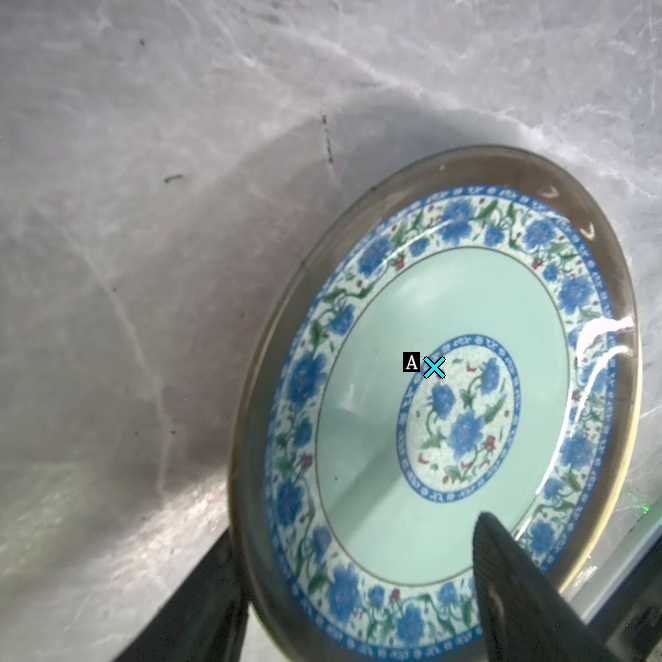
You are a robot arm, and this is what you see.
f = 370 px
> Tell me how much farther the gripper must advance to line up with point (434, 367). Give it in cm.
3.8 centimetres ahead.
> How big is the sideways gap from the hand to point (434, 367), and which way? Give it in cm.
My estimate is 2.3 centimetres right.
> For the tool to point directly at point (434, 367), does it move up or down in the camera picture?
Move up in the image.
